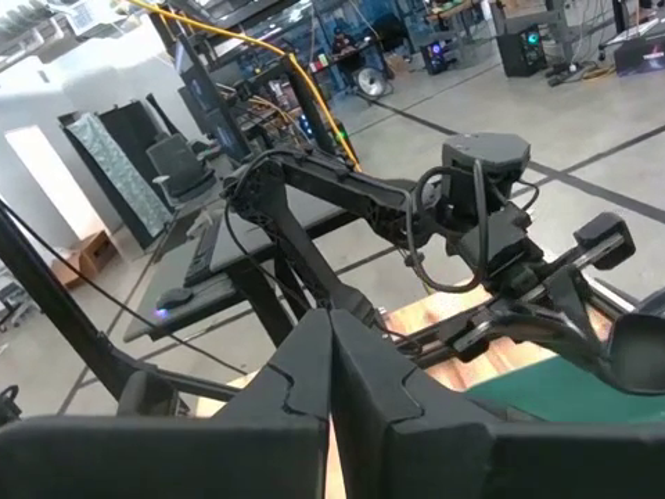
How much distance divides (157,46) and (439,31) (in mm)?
3905

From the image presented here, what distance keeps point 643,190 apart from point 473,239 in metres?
2.52

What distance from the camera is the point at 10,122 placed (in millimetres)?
4936

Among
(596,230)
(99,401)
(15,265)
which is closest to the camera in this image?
(596,230)

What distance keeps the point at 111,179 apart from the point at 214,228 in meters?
3.93

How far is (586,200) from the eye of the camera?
8.485 feet

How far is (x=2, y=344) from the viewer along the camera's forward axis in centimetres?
463.3

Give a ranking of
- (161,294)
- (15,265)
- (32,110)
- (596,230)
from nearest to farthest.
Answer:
(596,230), (15,265), (161,294), (32,110)

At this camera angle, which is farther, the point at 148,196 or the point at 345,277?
the point at 148,196

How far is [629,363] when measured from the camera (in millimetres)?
441

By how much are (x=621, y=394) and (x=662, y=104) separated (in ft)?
11.19

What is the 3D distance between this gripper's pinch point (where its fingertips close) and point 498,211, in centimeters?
33.2

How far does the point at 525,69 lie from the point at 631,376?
531.9 cm

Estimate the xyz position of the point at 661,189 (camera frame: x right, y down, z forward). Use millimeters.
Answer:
(1646, -303, 2402)

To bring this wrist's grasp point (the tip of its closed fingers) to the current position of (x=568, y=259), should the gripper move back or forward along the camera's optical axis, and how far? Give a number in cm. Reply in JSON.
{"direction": "forward", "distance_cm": 30.0}

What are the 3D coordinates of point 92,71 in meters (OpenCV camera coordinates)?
(-3.017, -2.238, 5.347)

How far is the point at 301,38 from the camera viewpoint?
6.16m

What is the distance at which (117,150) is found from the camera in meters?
4.88

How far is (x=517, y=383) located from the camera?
0.52 m

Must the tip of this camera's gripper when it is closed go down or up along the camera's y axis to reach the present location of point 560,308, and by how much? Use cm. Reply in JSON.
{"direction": "down", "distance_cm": 3.1}

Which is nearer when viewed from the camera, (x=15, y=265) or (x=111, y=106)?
(x=15, y=265)

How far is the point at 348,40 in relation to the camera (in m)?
6.42

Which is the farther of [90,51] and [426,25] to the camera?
[426,25]

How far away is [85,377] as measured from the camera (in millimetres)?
3162

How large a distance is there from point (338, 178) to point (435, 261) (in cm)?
220.1

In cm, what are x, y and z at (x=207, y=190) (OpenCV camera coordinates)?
(-143.6, -67.1, 500.7)

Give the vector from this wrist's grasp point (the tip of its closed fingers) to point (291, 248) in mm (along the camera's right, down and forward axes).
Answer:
(-64, -20, 568)
